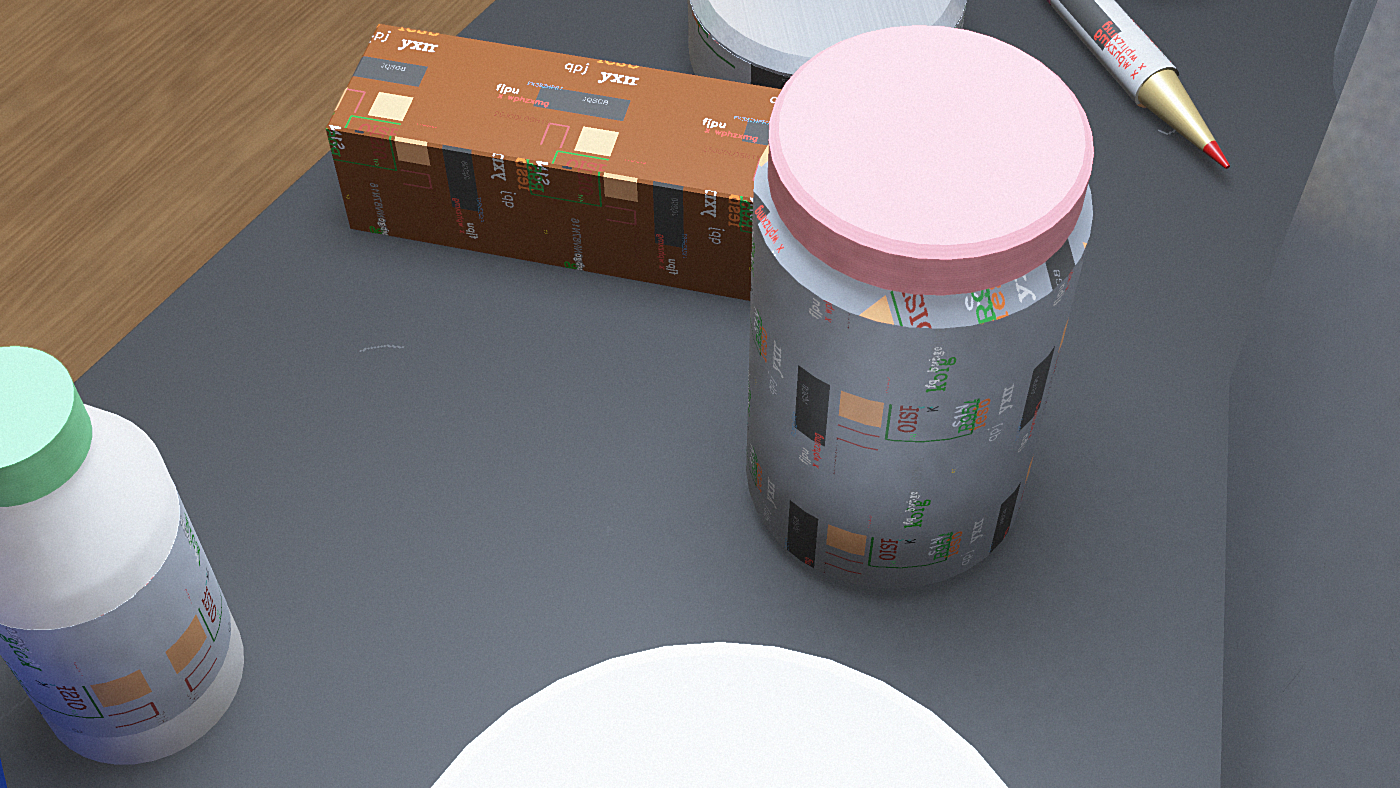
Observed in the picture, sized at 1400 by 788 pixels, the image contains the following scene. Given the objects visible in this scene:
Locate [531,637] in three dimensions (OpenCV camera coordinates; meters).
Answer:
(-0.042, 0.061, 0.443)

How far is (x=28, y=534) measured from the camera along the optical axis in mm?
354

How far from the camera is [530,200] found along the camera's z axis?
1.618 ft

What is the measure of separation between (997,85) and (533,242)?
17.5cm

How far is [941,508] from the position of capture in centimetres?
41.6

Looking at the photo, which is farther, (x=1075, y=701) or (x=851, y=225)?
(x=1075, y=701)

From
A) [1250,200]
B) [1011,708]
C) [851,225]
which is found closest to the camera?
[851,225]

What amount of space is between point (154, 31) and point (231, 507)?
120.3cm

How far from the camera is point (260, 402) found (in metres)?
0.486

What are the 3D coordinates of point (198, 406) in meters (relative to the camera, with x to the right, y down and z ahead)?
(-0.137, 0.003, 0.486)

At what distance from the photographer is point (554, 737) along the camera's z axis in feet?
1.331

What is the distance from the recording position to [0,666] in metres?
0.439

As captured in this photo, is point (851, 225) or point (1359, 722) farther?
point (851, 225)

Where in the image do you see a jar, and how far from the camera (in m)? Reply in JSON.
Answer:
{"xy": [910, 298], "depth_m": 0.359}

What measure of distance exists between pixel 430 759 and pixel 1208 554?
7.98 inches

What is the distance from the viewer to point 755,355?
412 mm

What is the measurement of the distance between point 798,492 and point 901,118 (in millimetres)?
101

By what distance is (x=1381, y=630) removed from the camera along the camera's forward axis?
304 mm
